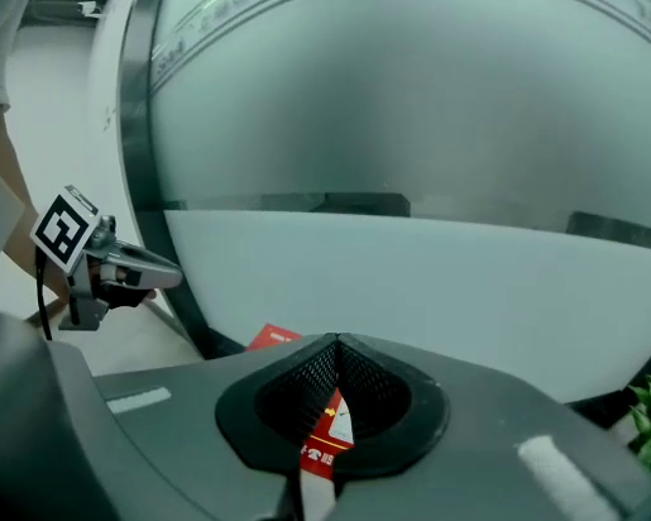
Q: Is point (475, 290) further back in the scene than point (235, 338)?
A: nope
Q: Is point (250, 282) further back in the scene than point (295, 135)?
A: yep
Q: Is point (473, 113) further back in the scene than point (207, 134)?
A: nope
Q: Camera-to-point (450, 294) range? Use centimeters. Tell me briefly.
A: 29.1 centimeters or so.
